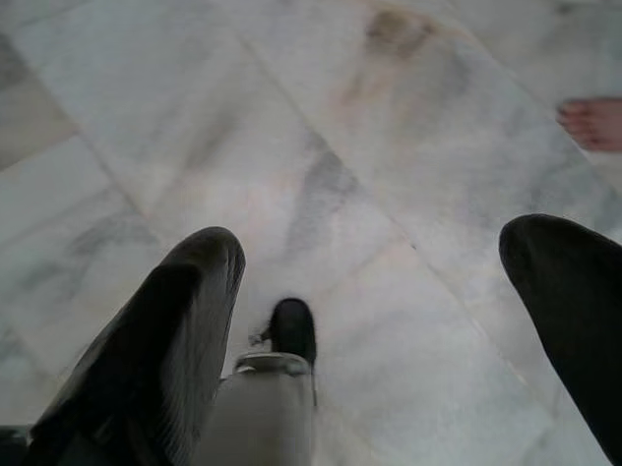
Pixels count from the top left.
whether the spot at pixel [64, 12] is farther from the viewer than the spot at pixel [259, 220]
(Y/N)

Y

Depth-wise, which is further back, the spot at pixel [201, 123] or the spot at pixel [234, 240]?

The spot at pixel [201, 123]

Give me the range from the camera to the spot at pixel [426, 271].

65.1 centimeters

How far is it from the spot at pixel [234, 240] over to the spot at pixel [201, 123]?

63.3 centimeters

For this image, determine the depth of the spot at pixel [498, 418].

63.4 centimeters

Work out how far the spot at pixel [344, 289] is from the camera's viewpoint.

65.2 centimeters

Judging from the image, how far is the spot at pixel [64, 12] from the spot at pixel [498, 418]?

111.7 centimeters

